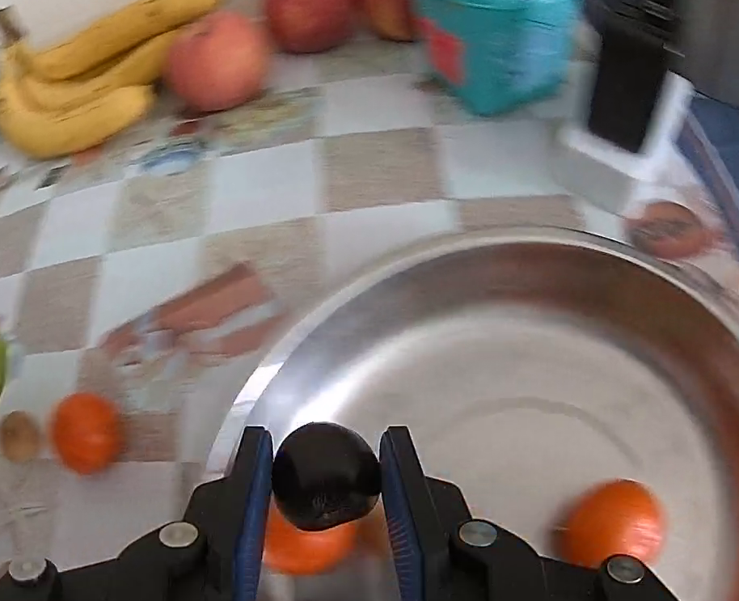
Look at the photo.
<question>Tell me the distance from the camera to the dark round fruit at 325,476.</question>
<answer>roughly 11.4 cm</answer>
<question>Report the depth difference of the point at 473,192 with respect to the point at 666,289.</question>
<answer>roughly 7.5 cm</answer>
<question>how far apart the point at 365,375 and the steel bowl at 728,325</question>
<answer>roughly 15.2 cm</answer>
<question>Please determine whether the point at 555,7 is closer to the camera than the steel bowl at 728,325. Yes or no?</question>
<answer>no</answer>
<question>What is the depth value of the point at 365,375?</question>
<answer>roughly 20.0 cm</answer>
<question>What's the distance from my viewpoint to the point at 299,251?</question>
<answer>roughly 24.3 cm</answer>
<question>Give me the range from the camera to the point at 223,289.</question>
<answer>roughly 23.8 cm</answer>
